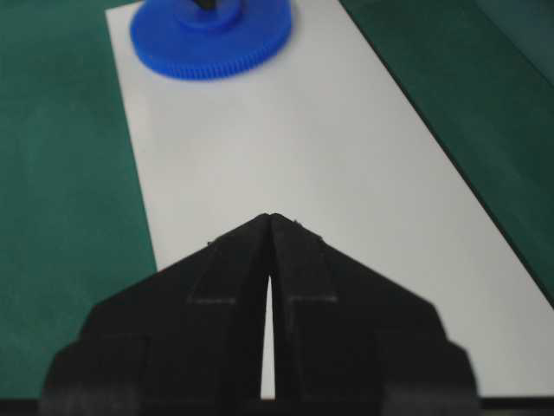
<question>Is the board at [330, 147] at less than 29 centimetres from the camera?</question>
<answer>No</answer>
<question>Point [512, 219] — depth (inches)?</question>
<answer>13.9 inches</answer>
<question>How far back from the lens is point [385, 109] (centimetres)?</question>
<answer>42.3 centimetres</answer>
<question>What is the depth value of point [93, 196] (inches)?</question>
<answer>16.6 inches</answer>
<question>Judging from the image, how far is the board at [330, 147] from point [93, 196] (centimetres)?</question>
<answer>17.9 centimetres</answer>
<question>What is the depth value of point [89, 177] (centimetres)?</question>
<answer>43.3 centimetres</answer>
